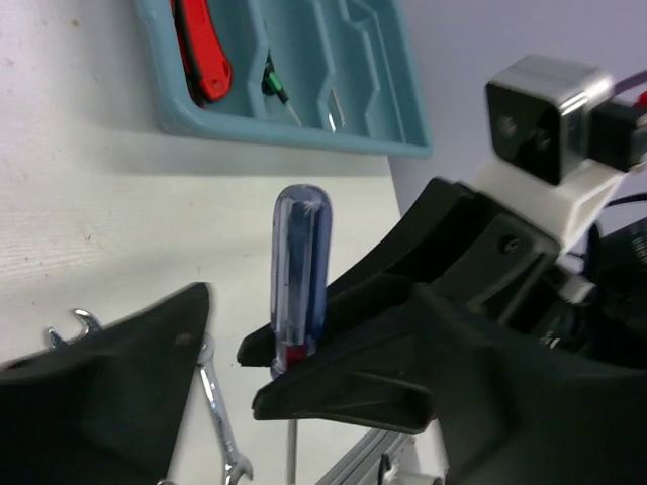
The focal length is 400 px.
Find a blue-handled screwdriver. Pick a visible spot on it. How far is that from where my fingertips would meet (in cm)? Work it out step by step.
Where the fingertips would meet: at (310, 291), depth ≈ 14.9 cm
Blue-handled screwdriver: at (301, 224), depth ≈ 13.4 cm
Forward = object depth - fingertip depth = 13.4 - 14.9 = -1.5 cm
Right of the fingertips ≈ -0.2 cm
Down from the fingertips ≈ -2.4 cm
Total distance = √(forward² + right² + down²) = √((-1.5)² + (-0.2)² + (-2.4)²) = 2.8 cm
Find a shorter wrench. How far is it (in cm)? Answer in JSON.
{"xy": [237, 465], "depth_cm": 36.7}
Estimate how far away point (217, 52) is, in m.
0.383
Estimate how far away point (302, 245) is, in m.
0.137
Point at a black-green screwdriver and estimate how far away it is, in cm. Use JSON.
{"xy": [273, 86], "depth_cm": 46.6}
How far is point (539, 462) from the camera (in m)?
0.067
